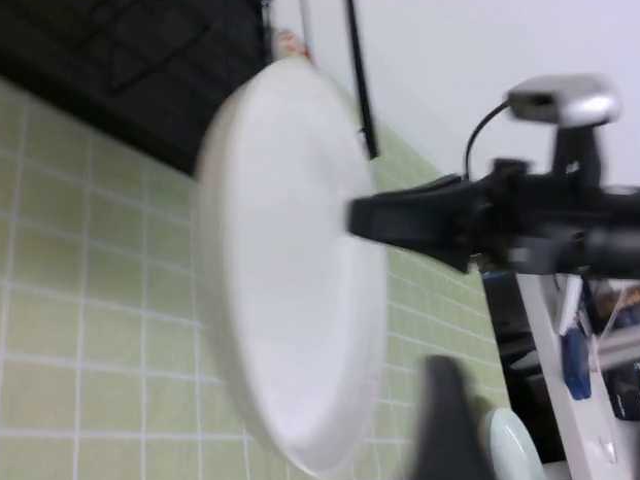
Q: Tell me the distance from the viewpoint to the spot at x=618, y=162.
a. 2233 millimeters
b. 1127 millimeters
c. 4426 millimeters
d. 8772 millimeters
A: b
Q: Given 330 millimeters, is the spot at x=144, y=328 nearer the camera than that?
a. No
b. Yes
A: a
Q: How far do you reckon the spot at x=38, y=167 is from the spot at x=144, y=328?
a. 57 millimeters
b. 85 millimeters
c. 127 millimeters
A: c
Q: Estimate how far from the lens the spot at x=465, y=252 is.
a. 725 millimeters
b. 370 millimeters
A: b
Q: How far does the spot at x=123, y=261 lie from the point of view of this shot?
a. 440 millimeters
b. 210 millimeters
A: a
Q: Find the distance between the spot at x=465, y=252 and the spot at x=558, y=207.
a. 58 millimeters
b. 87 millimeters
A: a
